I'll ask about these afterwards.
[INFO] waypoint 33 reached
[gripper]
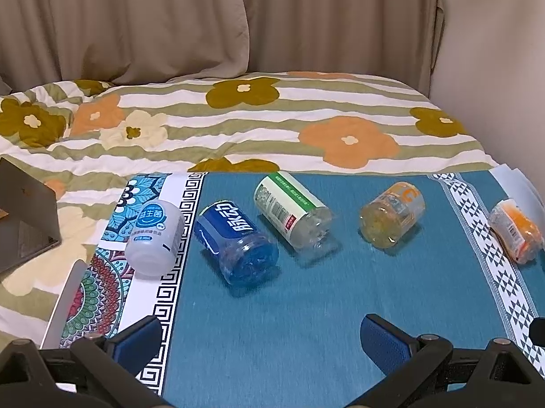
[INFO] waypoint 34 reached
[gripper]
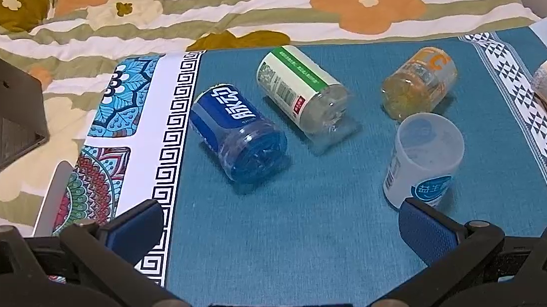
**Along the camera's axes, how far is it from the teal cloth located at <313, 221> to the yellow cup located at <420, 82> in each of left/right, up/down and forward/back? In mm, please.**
Right by 111 mm; up by 129 mm; forward by 28 mm.

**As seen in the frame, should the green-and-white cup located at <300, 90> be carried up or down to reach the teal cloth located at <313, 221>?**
Down.

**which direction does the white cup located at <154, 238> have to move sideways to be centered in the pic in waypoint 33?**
Right.

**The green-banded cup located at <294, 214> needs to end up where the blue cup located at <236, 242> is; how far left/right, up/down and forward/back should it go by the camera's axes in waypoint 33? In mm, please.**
Left by 61 mm; down by 31 mm; back by 32 mm.

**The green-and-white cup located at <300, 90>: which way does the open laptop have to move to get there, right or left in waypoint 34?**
Right.

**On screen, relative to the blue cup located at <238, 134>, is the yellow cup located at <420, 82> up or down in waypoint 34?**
Up.

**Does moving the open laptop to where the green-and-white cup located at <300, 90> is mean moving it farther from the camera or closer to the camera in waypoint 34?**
Closer.

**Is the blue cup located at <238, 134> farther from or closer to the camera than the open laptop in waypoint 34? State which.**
Closer.

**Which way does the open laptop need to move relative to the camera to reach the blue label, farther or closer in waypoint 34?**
Closer.

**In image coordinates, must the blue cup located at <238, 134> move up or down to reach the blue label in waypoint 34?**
Down.

